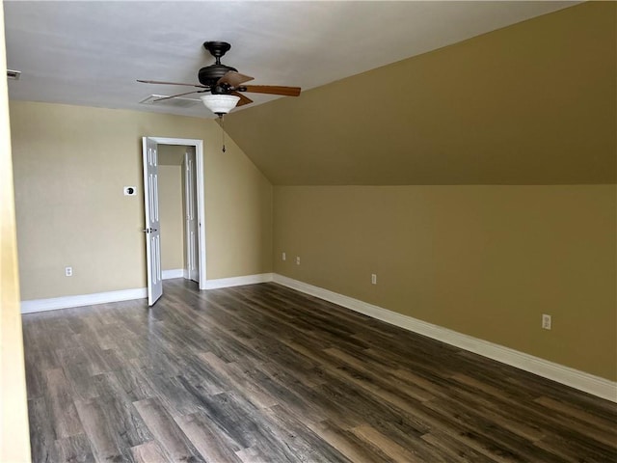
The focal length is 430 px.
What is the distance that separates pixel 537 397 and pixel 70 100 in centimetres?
545

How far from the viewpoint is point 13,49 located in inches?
121

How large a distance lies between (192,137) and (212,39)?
3.40 m

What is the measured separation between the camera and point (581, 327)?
3.26 m

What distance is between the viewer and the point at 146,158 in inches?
213

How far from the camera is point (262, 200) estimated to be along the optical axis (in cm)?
681

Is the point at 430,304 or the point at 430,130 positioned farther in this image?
the point at 430,304

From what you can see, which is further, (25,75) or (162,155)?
(162,155)

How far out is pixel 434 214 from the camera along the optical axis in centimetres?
434

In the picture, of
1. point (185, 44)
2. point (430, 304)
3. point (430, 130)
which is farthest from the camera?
point (430, 304)

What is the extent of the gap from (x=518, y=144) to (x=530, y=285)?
1.16 meters

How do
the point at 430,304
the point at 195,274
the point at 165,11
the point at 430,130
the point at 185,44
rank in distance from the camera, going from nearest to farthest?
the point at 165,11
the point at 185,44
the point at 430,130
the point at 430,304
the point at 195,274

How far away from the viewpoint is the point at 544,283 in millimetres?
3471

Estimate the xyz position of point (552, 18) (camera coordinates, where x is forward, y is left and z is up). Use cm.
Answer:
(238, -134, 117)

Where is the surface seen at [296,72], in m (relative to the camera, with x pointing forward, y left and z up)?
(3.68, 0.10, 1.35)

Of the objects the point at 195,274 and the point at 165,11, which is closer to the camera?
the point at 165,11

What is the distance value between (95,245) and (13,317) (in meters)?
4.94

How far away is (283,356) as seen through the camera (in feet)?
12.8

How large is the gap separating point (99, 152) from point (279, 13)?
3921mm

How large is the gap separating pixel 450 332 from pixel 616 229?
67.6 inches

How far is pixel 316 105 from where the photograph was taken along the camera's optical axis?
4.41 m

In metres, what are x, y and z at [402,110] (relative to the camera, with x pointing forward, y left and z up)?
(3.70, -0.80, 1.03)

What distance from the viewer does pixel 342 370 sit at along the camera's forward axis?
11.7 feet
